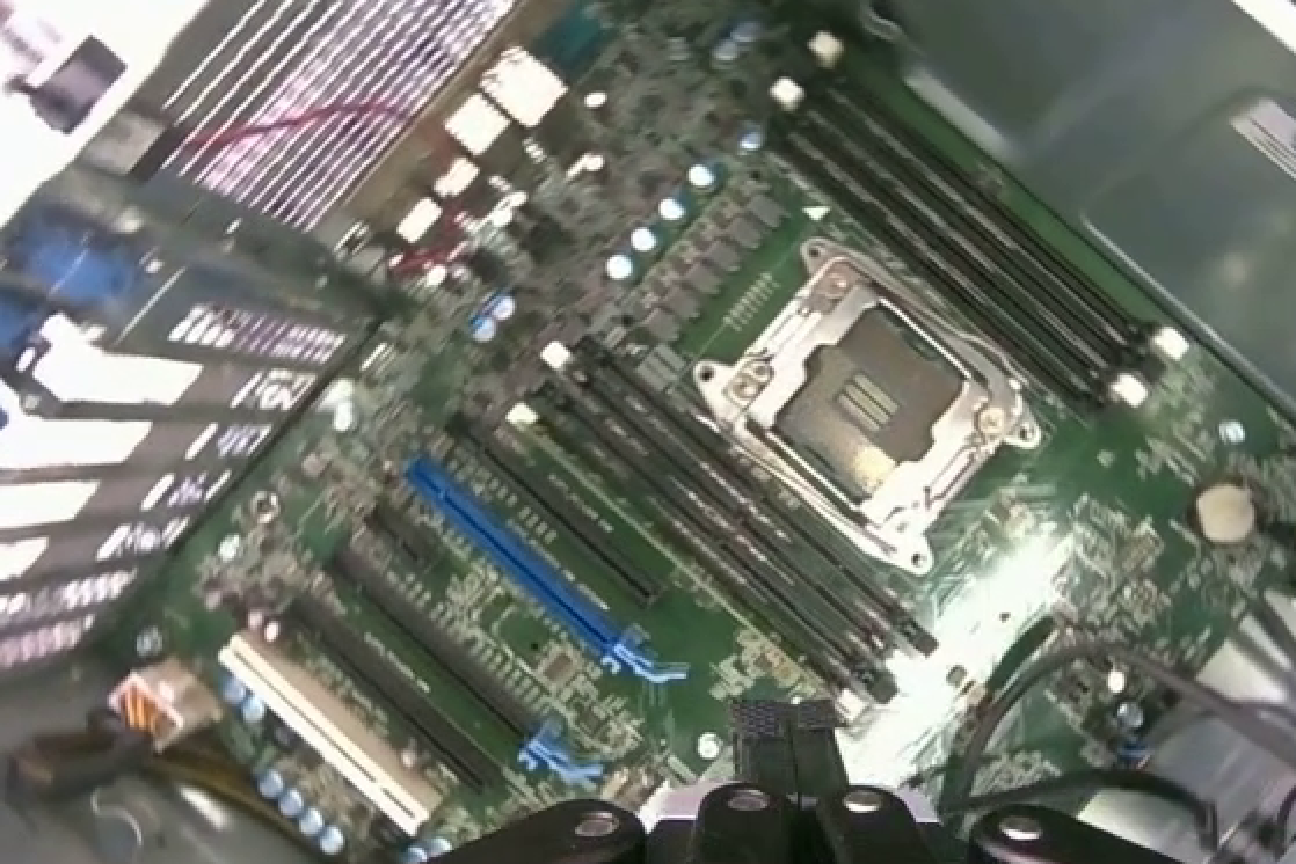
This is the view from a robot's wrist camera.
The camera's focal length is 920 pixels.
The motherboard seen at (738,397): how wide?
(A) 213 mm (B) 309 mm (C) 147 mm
(B)
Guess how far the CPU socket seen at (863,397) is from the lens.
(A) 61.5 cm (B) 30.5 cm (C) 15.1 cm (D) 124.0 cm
(B)
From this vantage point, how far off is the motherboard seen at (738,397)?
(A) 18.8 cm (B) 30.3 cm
(B)
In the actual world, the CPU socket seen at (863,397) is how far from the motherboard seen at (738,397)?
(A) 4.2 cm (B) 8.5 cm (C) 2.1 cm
(A)
